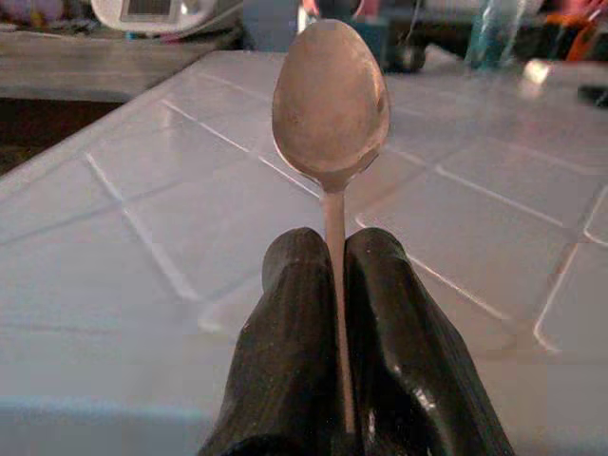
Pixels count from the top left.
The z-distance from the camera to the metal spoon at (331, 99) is 5.0 inches.
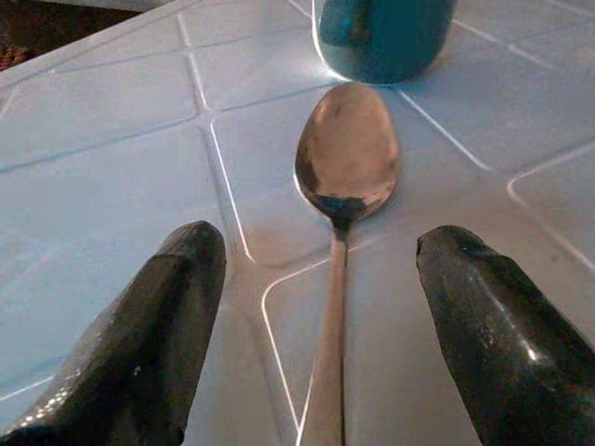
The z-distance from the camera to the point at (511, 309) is 2.5 inches.
